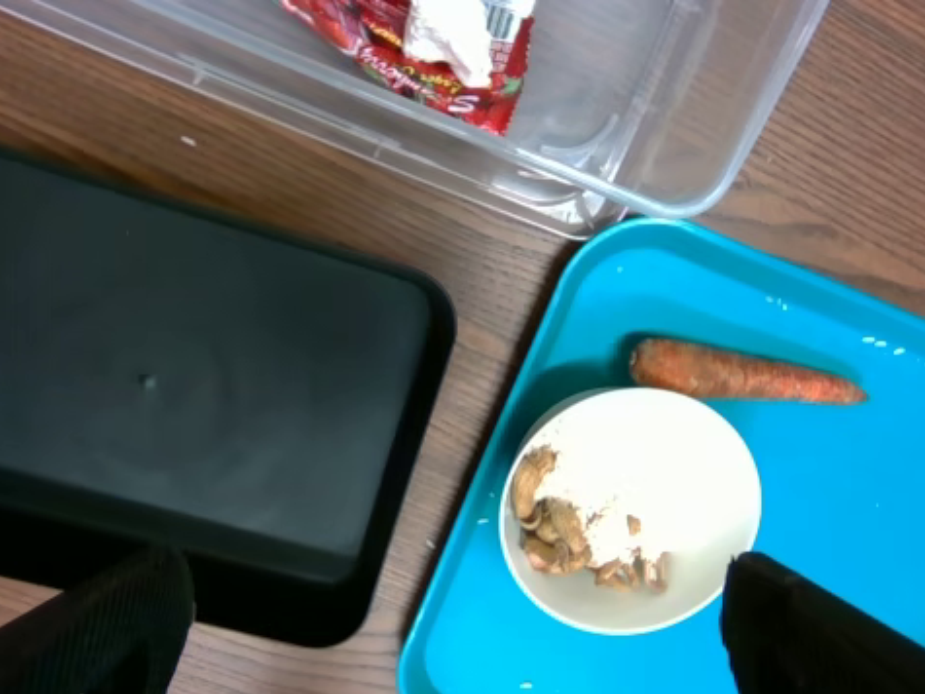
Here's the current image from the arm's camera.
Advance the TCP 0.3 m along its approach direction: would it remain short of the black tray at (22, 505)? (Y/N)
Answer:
N
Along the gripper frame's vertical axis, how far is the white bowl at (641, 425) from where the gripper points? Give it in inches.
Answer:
The gripper's vertical error to the white bowl at (641, 425), expressed in its own frame, is 3.7 in down.
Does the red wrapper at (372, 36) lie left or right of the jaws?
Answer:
For alignment with the red wrapper at (372, 36), the direction of travel is left.
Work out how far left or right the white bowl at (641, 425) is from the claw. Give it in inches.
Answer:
The side offset from the fingertips to the white bowl at (641, 425) works out to 3.5 in right.
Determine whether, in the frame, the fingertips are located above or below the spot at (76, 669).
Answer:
The fingertips appear above the spot at (76, 669) in the frame.
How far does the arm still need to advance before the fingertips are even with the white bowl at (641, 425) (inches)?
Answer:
Ignoring sideways offset, the white bowl at (641, 425) is ahead of the fingertips along the approach axis by 7.4 in.
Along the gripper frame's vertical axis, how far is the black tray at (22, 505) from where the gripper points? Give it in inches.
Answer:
The gripper's vertical error to the black tray at (22, 505), expressed in its own frame, is 5.4 in down.
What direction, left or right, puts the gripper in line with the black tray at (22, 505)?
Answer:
With respect to the fingers, the black tray at (22, 505) is located on the left.
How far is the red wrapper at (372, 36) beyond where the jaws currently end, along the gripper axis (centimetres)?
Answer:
Along the gripper's pointing direction, the red wrapper at (372, 36) lies ahead of the fingertips by 20.7 cm.
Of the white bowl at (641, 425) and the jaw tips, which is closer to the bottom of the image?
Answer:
The jaw tips are nearer the bottom of the image than the white bowl at (641, 425).
